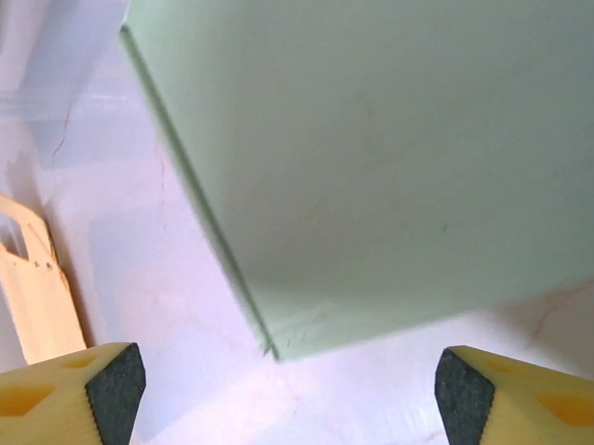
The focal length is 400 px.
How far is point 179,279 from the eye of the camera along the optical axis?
8.05 inches

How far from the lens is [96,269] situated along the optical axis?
28.4 cm

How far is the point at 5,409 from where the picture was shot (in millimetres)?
68

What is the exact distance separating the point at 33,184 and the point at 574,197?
38.8cm

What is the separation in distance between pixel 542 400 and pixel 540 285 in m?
0.031

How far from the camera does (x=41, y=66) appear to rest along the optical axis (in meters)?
0.265

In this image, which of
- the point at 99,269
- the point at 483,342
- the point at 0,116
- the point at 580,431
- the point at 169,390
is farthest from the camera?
the point at 0,116

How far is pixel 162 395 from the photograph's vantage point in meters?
0.257

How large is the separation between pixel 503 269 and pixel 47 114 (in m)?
0.304

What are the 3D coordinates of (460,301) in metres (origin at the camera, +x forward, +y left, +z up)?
(0.105, -0.042, -0.020)

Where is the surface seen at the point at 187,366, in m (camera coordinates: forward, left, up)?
(0.222, 0.061, -0.081)

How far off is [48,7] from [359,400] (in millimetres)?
275

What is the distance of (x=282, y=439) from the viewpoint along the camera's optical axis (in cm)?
17.6

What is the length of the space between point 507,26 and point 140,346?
0.261 metres

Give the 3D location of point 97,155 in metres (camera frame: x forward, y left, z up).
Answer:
(0.237, 0.120, 0.040)

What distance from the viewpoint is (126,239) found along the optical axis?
237mm

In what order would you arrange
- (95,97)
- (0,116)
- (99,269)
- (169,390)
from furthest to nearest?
1. (0,116)
2. (99,269)
3. (169,390)
4. (95,97)

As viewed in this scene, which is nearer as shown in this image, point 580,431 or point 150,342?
point 580,431

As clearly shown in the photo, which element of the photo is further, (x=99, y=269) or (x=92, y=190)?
(x=99, y=269)

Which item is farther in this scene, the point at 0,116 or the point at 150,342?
the point at 0,116

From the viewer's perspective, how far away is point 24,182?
0.361 meters

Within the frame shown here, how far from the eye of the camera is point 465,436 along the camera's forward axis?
8.2cm
